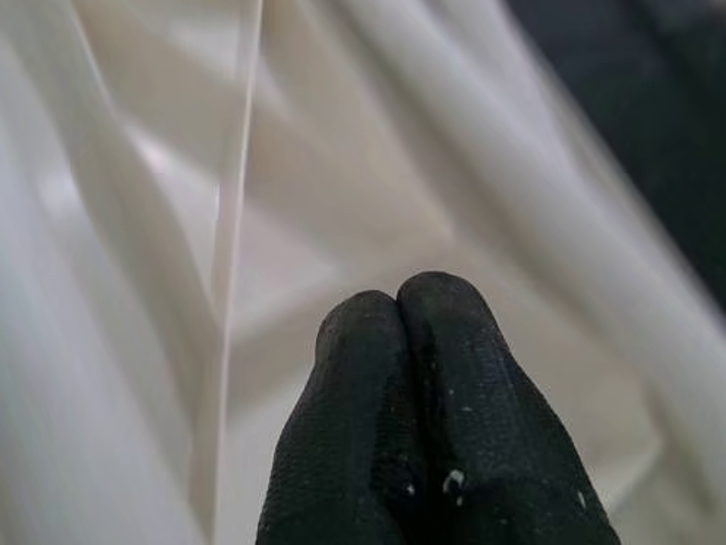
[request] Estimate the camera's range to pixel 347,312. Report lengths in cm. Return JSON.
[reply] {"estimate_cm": 8.5}
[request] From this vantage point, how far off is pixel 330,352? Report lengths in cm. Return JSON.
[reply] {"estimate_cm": 7.7}
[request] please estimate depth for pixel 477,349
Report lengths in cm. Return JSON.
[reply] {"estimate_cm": 7.2}
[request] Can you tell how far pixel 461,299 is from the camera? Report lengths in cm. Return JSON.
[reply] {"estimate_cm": 8.3}
